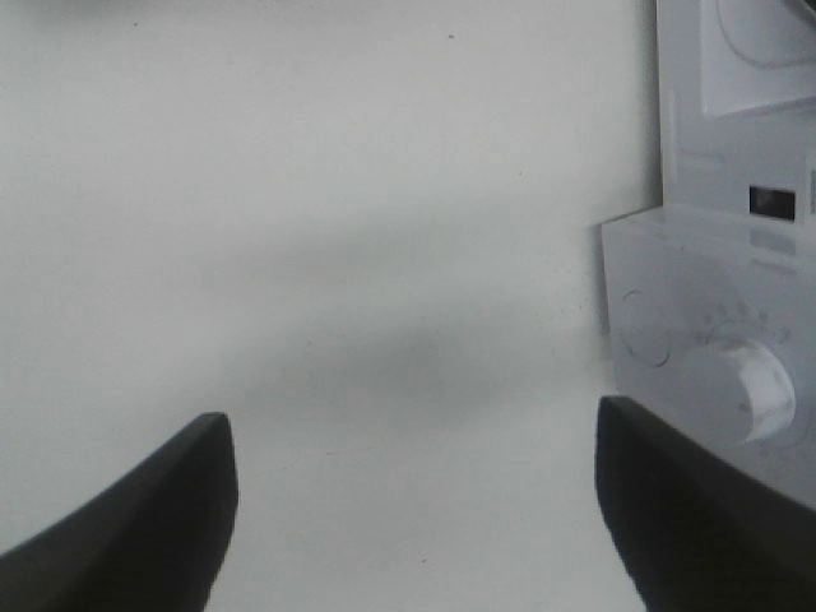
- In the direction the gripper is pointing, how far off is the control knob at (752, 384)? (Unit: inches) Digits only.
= 3.4
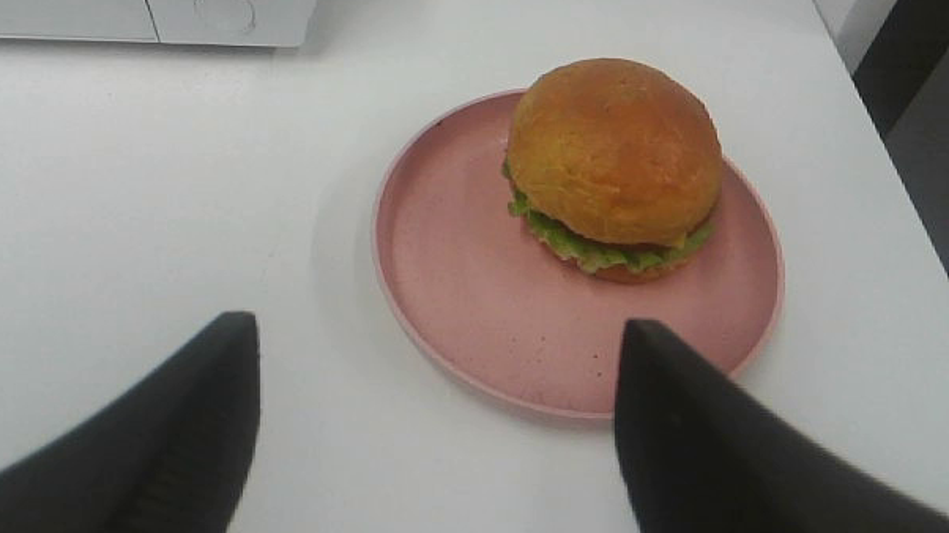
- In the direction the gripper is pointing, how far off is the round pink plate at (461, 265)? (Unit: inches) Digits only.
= 10.2
